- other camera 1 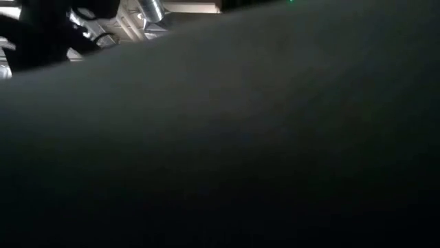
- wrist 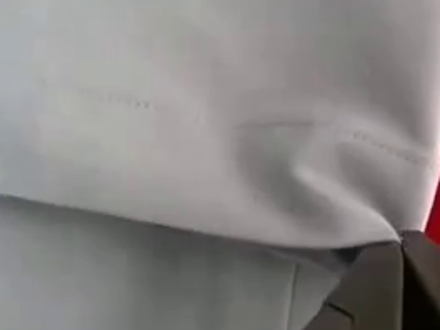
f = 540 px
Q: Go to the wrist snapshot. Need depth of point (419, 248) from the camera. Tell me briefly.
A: 8.9 centimetres.
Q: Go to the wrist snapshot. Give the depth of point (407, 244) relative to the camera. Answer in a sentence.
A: It's 9.3 centimetres away.
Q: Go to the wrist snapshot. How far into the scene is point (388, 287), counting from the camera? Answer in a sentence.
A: The depth is 7.5 centimetres.
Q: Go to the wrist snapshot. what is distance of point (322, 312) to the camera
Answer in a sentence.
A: It's about 7.0 centimetres away.
